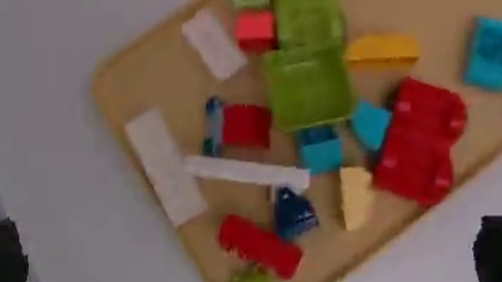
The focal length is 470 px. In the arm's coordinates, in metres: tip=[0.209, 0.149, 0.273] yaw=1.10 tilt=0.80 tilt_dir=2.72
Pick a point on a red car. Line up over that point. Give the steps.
Red car: at (418, 143)
Going straight down, the gripper lands at: (268, 243)
Gap right in the image ≈ 0.122 m
Gap up in the image ≈ 0.075 m
Image right, in the arm's axes = (cos(yaw), sin(yaw)) = (cos(1.10), sin(1.10)) = (0.454, 0.891)
Image up, in the arm's axes = (-sin(yaw), cos(yaw)) = (-0.891, 0.454)
Move = gap right × image right + gap up × image up = 0.122 × (0.454, 0.891) + 0.075 × (-0.891, 0.454) = (-0.011, 0.143) m
Goal = tip + move = (0.209, 0.149) + (-0.011, 0.143) = (0.198, 0.292) m
Length of the move = √((-0.011)² + 0.143²) = 0.143 m
Lined up before moving (within 0.02 m)? 0.143 ≥ 0.02, so no
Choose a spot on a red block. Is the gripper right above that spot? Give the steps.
Red block: at (262, 245)
Going straight down, the gripper lands at: (268, 243)
Gap right in the image ≈ -0.004 m
Gap up in the image ≈ -0.002 m
Image right, in the arm's axes = (cos(yaw), sin(yaw)) = (cos(1.10), sin(1.10)) = (0.454, 0.891)
Image up, in the arm's axes = (-sin(yaw), cos(yaw)) = (-0.891, 0.454)
Move = gap right × image right + gap up × image up = -0.004 × (0.454, 0.891) + (-0.002) × (-0.891, 0.454) = (0.000, -0.004) m
Goal = tip + move = (0.209, 0.149) + (0.000, -0.004) = (0.209, 0.145) m
Length of the move = √(0.000² + (-0.004)²) = 0.004 m
Lined up (within 0.02 m)? 0.004 < 0.02, so yes
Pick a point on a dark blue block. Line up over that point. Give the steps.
Dark blue block: at (295, 215)
Going straight down, the gripper lands at: (268, 243)
Gap right in the image ≈ 0.021 m
Gap up in the image ≈ 0.020 m
Image right, in the arm's axes = (cos(yaw), sin(yaw)) = (cos(1.10), sin(1.10)) = (0.454, 0.891)
Image up, in the arm's axes = (-sin(yaw), cos(yaw)) = (-0.891, 0.454)
Move = gap right × image right + gap up × image up = 0.021 × (0.454, 0.891) + 0.020 × (-0.891, 0.454) = (-0.008, 0.028) m
Goal = tip + move = (0.209, 0.149) + (-0.008, 0.028) = (0.201, 0.177) m
Length of the move = √((-0.008)² + 0.028²) = 0.029 m
Lined up before moving (within 0.02 m)? 0.029 ≥ 0.02, so no
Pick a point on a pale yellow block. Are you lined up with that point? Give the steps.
Pale yellow block: at (357, 197)
Going straight down, the gripper lands at: (268, 243)
Gap right in the image ≈ 0.070 m
Gap up in the image ≈ 0.032 m
Image right, in the arm's axes = (cos(yaw), sin(yaw)) = (cos(1.10), sin(1.10)) = (0.454, 0.891)
Image up, in the arm's axes = (-sin(yaw), cos(yaw)) = (-0.891, 0.454)
Move = gap right × image right + gap up × image up = 0.070 × (0.454, 0.891) + 0.032 × (-0.891, 0.454) = (0.003, 0.077) m
Goal = tip + move = (0.209, 0.149) + (0.003, 0.077) = (0.212, 0.226) m
Length of the move = √(0.003² + 0.077²) = 0.077 m
Lined up (within 0.02 m)? 0.077 ≥ 0.02, so no
